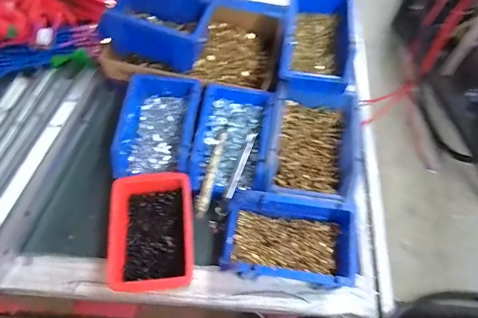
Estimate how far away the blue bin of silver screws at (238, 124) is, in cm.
49.7
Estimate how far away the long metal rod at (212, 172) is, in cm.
47.7
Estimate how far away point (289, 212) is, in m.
0.411
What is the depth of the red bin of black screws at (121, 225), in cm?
45.0
